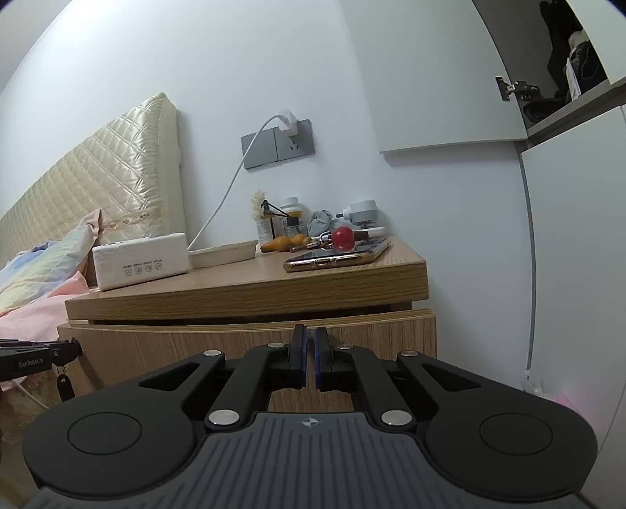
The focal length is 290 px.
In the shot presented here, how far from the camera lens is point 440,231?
0.590 m

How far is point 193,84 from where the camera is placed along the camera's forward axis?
2.218 ft

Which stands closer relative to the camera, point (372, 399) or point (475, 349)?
point (372, 399)

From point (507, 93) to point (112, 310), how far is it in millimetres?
806

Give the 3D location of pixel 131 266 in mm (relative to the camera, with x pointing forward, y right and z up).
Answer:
(336, -233, -5)

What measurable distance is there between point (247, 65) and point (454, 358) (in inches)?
35.61

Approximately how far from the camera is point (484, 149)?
53.6cm

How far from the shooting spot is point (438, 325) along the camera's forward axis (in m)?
0.618

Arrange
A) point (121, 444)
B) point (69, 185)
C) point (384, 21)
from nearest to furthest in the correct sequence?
point (121, 444) < point (384, 21) < point (69, 185)

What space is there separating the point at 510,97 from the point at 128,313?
31.07 inches

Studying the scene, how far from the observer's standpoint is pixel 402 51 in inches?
20.51

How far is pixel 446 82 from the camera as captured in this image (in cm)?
50.9

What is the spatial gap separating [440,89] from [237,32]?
572 millimetres

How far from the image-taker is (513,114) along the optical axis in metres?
0.475

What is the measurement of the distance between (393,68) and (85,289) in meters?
0.796

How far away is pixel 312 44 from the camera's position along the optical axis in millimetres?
589

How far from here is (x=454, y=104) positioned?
1.688 feet

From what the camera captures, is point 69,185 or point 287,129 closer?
point 287,129

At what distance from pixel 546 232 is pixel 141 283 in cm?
73.0

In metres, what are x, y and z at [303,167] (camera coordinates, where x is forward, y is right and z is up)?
(0.644, -0.014, 0.215)

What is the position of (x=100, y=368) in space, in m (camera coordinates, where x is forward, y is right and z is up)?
(0.217, -0.202, -0.103)

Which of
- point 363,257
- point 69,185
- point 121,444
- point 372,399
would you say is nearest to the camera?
point 121,444
